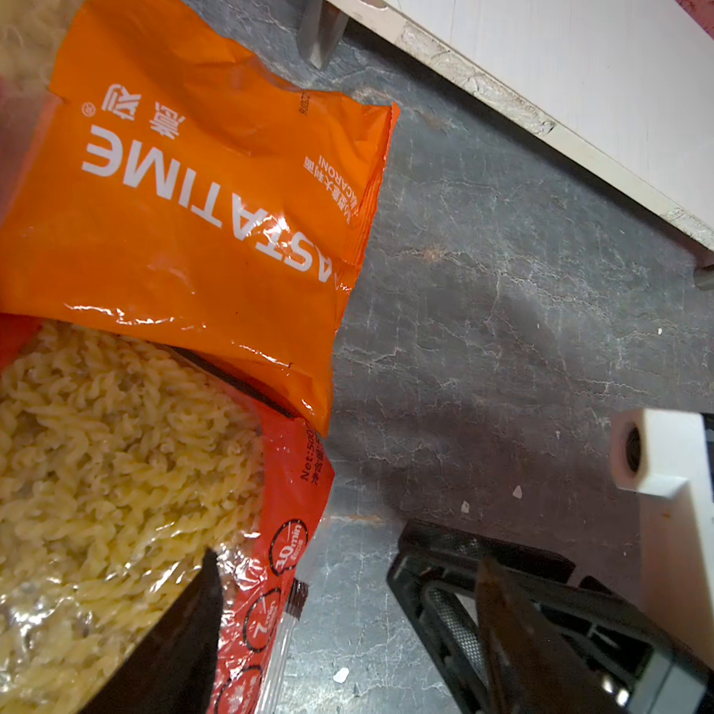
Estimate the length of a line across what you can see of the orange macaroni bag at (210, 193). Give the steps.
True size: about 13.7 cm
Edge pixels: (155, 341), (260, 62)
Size in the image = sqrt((260 - 155)^2 + (341 - 62)^2) = 298 px
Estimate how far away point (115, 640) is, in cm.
13.6
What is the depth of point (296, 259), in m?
0.19
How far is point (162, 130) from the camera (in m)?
0.15
